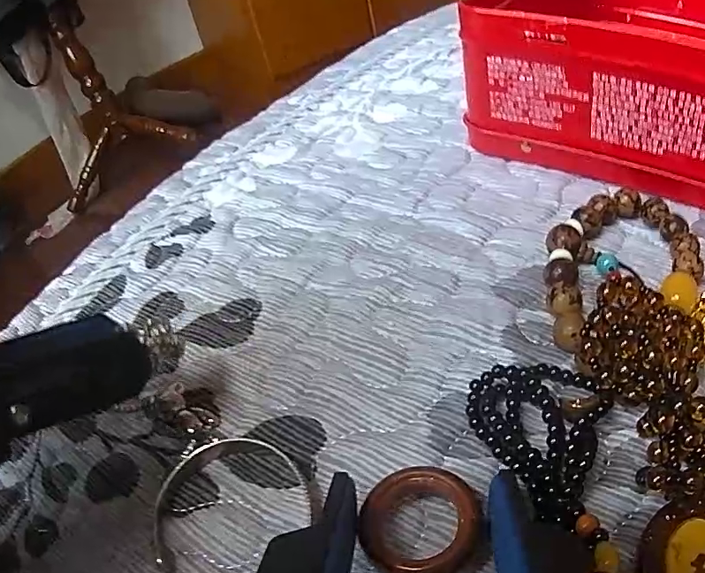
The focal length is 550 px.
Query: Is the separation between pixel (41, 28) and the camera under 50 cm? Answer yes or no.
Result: no
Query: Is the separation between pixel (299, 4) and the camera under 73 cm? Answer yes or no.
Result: no
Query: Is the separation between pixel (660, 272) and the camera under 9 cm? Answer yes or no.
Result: no
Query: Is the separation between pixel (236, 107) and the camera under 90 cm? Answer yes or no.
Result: no
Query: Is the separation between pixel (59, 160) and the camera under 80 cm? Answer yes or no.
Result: no
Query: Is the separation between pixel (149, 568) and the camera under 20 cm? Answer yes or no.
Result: yes
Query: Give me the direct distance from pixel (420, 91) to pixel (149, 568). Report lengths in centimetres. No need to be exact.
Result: 26
